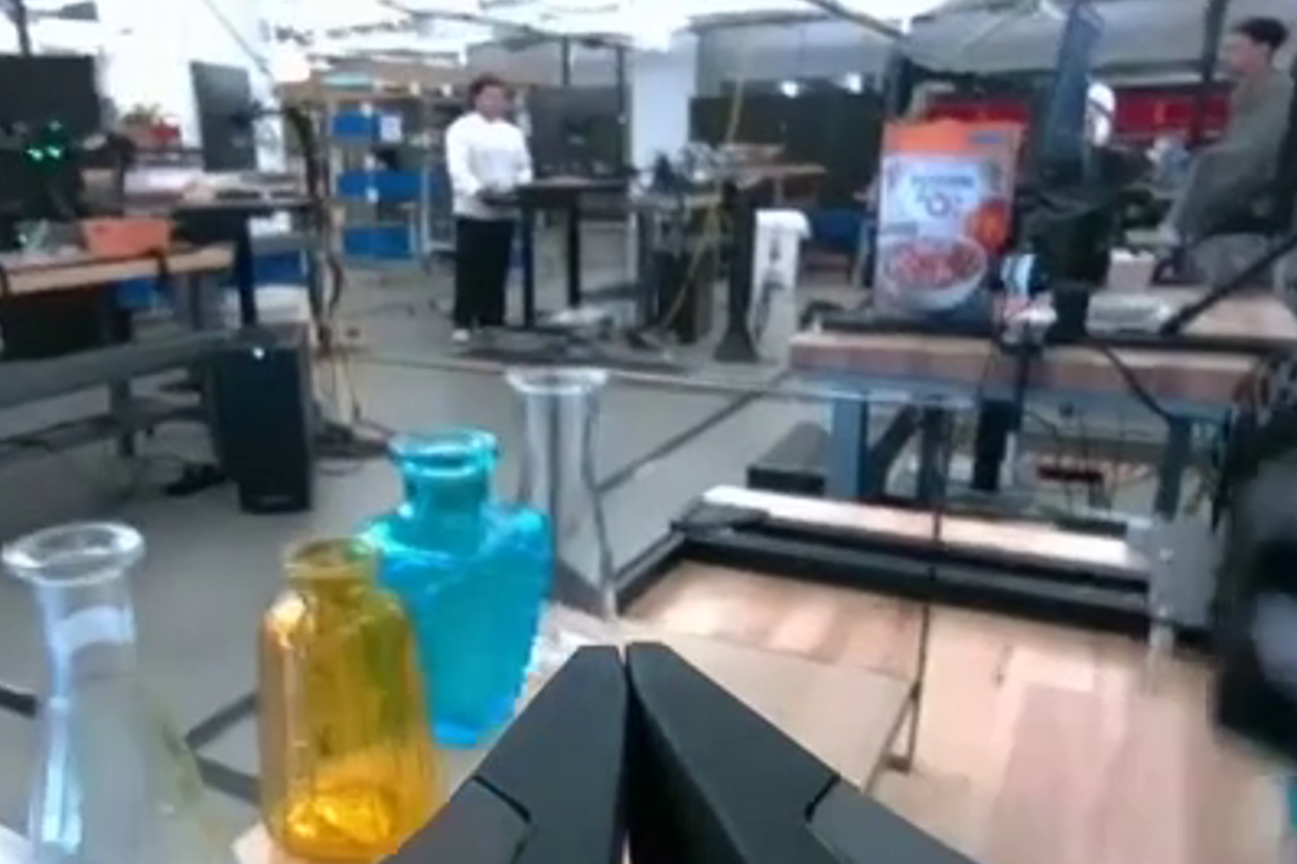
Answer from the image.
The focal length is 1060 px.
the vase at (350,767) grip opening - 2.2 inches.
